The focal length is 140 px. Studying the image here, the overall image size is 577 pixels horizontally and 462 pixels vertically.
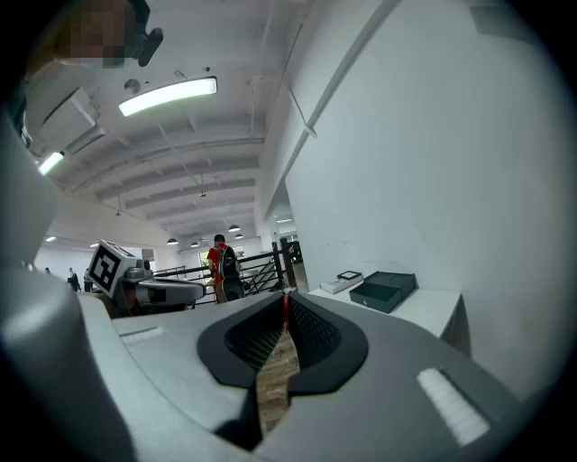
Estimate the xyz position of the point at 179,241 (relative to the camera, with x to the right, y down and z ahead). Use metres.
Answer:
(-4.651, 0.670, 4.799)

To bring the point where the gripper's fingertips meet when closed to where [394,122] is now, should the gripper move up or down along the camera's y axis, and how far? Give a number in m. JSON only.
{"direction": "up", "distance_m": 0.555}

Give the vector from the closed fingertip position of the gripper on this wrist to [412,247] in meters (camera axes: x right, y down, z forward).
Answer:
(0.597, 0.054, 0.413)

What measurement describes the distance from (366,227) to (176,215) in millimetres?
6080

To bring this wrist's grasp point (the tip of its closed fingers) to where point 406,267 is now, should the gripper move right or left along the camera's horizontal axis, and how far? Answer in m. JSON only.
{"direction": "right", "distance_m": 0.600}

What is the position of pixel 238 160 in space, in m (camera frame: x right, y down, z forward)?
(-1.426, -1.810, 3.418)

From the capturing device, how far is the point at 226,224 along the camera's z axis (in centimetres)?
512.5

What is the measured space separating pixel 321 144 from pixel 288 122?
76.8 cm

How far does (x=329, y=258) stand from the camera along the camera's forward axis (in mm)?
1251

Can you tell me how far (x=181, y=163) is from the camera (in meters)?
2.687

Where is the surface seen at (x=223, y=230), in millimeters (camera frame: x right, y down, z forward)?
(-2645, 198, 5050)

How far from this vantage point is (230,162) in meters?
3.354

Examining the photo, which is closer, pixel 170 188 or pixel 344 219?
pixel 344 219

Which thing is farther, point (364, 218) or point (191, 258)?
point (191, 258)

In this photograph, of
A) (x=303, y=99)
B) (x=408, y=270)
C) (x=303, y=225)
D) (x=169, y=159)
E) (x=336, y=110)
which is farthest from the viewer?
(x=169, y=159)

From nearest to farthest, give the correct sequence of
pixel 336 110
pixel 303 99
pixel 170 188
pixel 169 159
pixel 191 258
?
pixel 336 110
pixel 303 99
pixel 169 159
pixel 170 188
pixel 191 258

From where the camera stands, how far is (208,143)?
229.3cm

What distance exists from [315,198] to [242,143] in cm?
222.2

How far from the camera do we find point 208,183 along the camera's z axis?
3876 millimetres

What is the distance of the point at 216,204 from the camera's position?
470.1 centimetres

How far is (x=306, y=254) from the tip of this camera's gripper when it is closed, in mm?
1718

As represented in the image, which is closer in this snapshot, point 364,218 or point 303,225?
point 364,218

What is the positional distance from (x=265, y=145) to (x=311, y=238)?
2.252 metres

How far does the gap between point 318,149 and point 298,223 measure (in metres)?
0.999

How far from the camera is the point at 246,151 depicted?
3087mm

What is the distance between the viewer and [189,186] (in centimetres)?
365.4

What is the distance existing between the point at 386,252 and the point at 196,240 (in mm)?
6126
